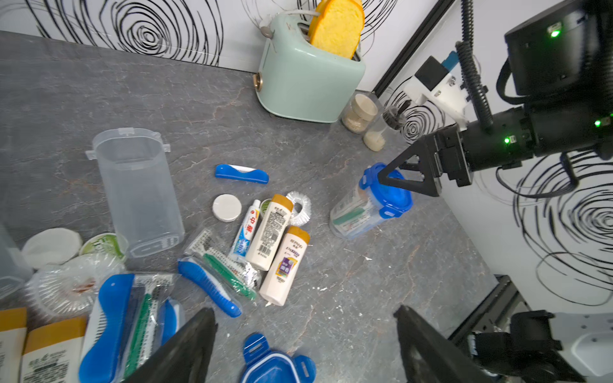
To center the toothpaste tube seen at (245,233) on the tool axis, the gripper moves 0.09 m to the left and 0.12 m down.
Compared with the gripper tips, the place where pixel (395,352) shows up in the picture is lower.
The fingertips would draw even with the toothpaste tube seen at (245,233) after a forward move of 0.22 m.
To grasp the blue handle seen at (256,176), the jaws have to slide left.
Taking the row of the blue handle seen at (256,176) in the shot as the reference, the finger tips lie below it.
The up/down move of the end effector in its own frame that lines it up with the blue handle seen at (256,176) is 0.07 m down.
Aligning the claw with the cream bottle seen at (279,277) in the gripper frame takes 0.04 m to the left and 0.16 m down.
